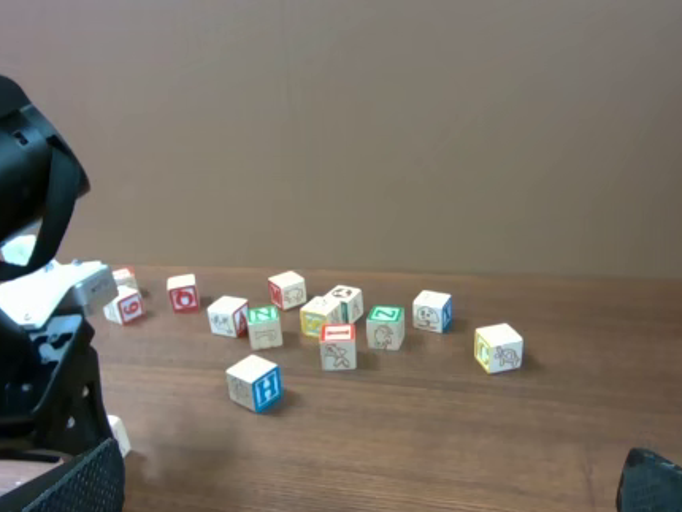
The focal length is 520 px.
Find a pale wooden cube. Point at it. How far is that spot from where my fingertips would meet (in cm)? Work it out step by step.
Where the fingertips would meet: pixel (370, 472), depth ≈ 9.5 cm
Pale wooden cube: pixel (338, 351), depth ≈ 45.0 cm
Ahead = object depth − fingertip depth = 45.0 − 9.5 = 35.5 cm
Right of the fingertips ≈ -2.8 cm
Down from the fingertips ≈ 2.4 cm
Total distance = √(ahead² + right² + down²) = √(35.5² + (-2.8)² + 2.4²) = 35.7 cm
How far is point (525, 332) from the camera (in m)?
0.499
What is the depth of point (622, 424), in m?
0.376
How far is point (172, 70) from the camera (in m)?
0.584
